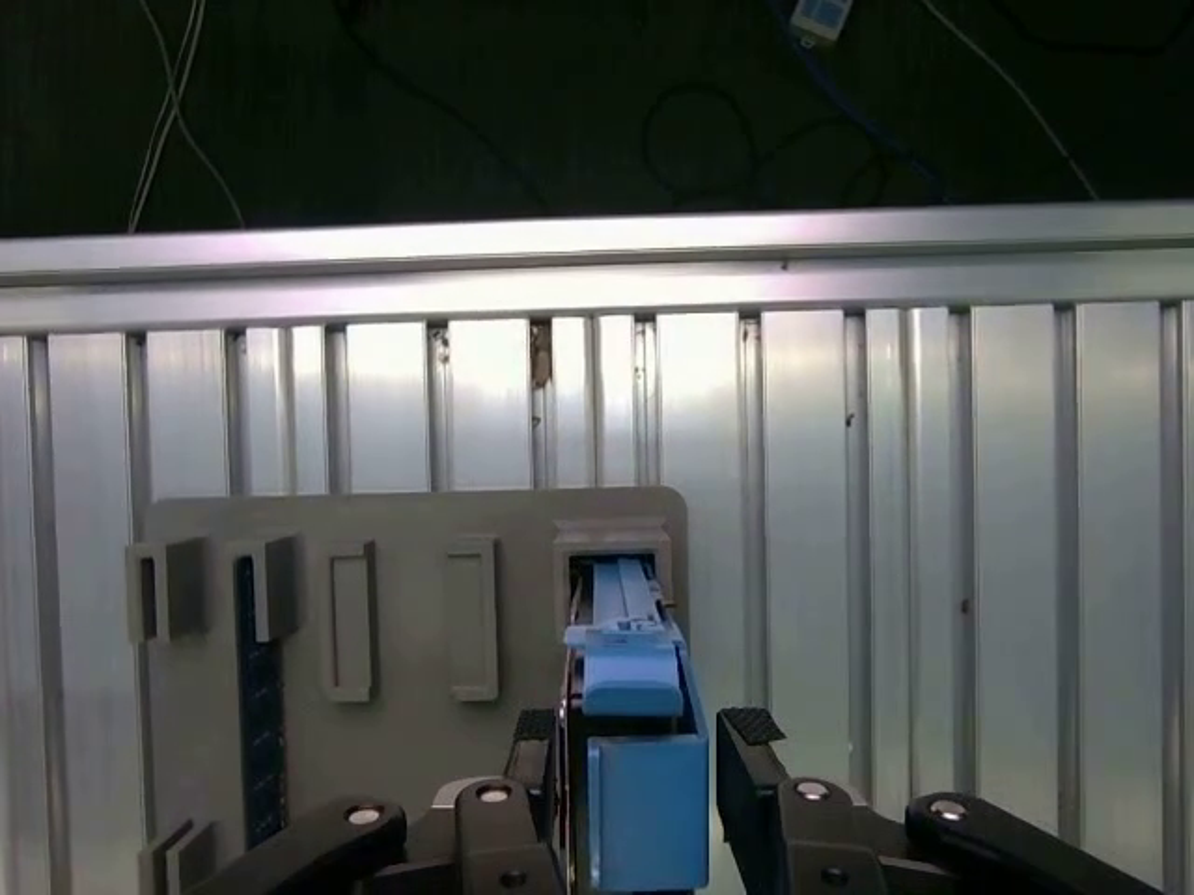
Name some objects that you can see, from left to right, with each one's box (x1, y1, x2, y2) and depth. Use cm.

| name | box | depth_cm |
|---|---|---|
| gray plastic board | [129, 489, 687, 863] | 27.9 |
| dark blue strip | [235, 558, 287, 848] | 26.7 |

